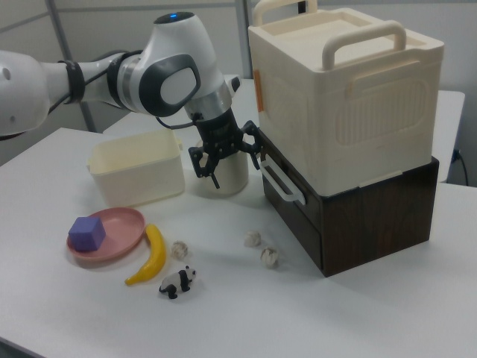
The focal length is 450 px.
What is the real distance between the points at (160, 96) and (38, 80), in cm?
18.4
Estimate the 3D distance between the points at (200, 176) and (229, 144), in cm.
8.7
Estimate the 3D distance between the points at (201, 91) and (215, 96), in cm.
2.8
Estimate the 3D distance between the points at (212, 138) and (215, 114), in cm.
5.4
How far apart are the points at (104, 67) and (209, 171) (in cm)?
27.9
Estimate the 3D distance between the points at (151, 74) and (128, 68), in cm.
5.2
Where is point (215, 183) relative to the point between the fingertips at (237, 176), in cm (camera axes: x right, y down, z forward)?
-4.5, 1.4, -2.3
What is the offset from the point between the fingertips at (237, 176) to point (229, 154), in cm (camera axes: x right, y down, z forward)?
-1.6, -4.4, -4.8
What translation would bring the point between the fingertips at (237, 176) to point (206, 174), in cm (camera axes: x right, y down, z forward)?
-6.1, -0.3, -3.5
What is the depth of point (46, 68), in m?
0.657
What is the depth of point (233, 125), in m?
0.845
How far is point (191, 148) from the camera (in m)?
0.881
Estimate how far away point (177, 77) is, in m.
0.703
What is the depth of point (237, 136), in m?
0.878
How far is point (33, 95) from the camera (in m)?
0.558
